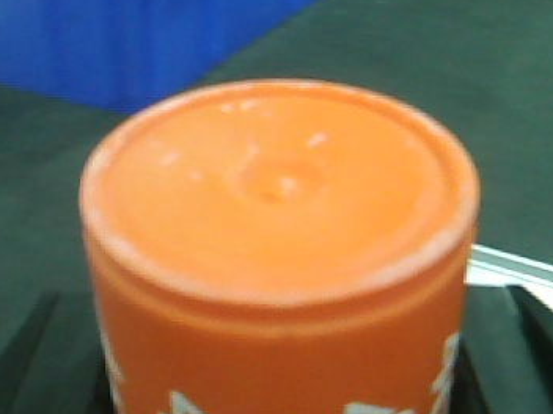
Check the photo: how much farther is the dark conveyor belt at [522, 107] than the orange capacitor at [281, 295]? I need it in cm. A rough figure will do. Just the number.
66
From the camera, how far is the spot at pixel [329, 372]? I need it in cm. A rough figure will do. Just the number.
8
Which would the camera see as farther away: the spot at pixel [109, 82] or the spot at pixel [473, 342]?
spot at pixel [109, 82]
